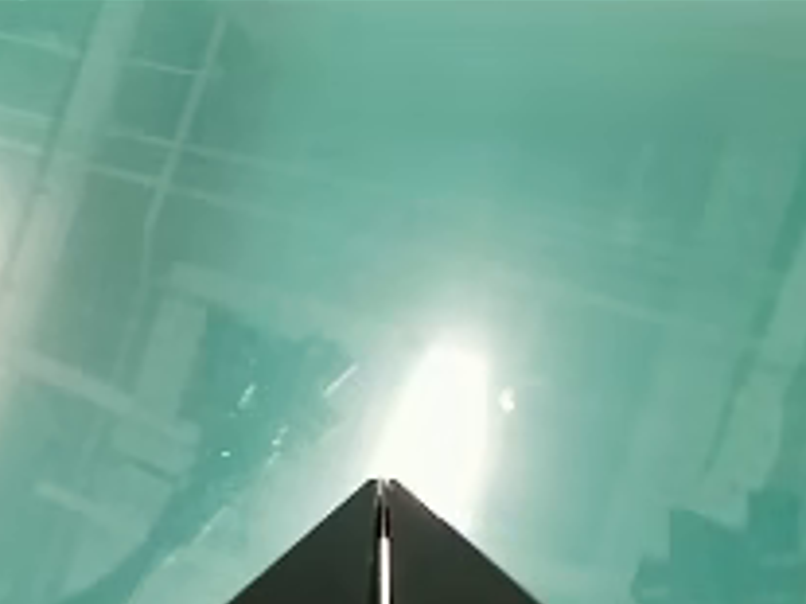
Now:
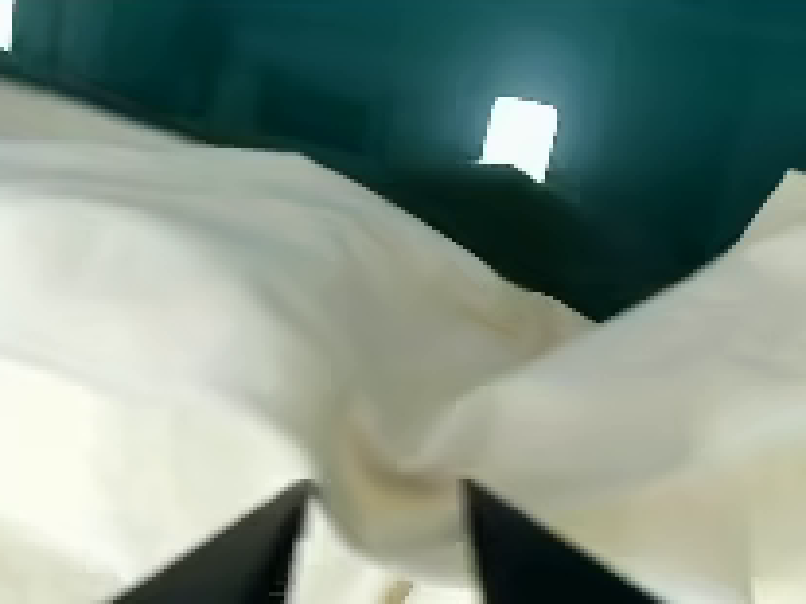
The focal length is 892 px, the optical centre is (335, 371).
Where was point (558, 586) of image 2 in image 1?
on the gripper
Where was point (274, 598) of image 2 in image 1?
on the gripper
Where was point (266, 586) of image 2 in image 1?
on the gripper
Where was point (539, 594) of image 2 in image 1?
on the gripper
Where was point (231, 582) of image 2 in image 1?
on the gripper
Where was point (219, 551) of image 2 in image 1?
on the gripper
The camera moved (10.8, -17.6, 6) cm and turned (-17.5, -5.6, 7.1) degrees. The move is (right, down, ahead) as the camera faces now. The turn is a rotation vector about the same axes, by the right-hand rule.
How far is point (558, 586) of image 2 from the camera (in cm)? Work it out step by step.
Match in image 1: it moves with the camera, so can't triangulate
Depth: about 11.9 cm
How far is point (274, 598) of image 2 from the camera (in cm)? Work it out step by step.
Match in image 1: it moves with the camera, so can't triangulate
Depth: about 14.6 cm
